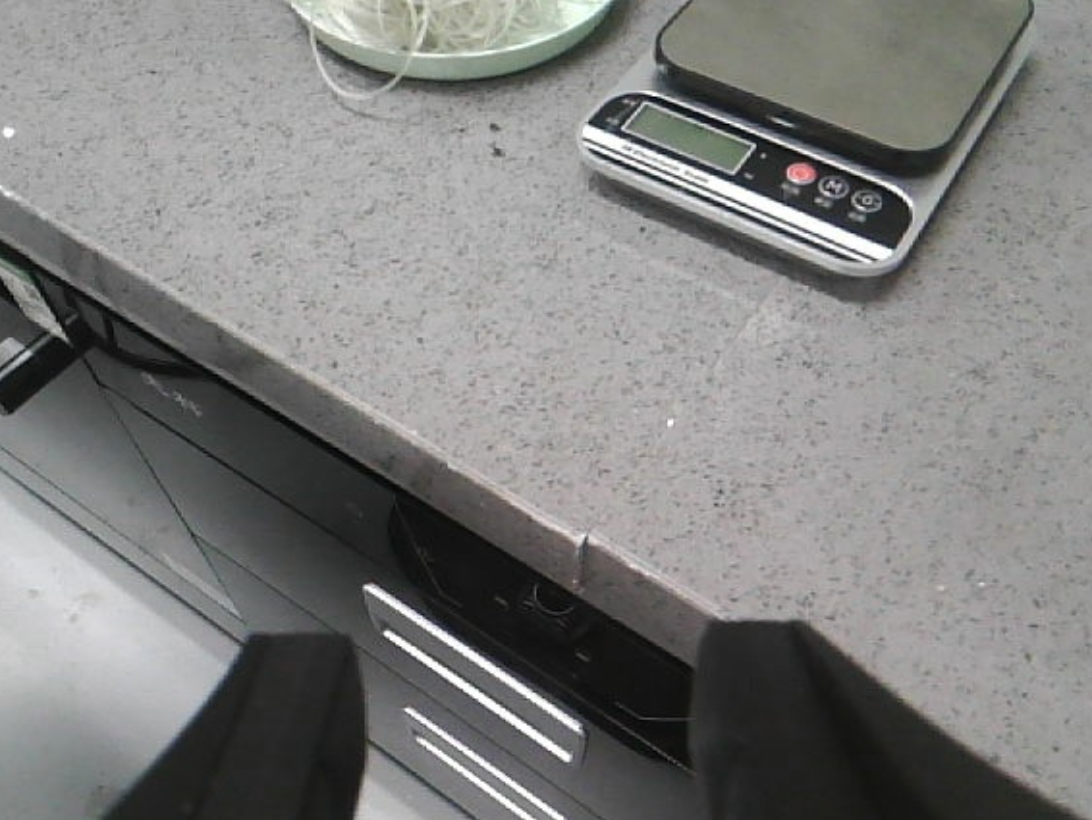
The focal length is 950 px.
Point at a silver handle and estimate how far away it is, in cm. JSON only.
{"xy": [419, 635], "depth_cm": 63.2}
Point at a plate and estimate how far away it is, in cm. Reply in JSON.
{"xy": [535, 51], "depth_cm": 45.3}
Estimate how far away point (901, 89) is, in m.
0.401
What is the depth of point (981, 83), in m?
0.401
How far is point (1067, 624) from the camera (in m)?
0.309
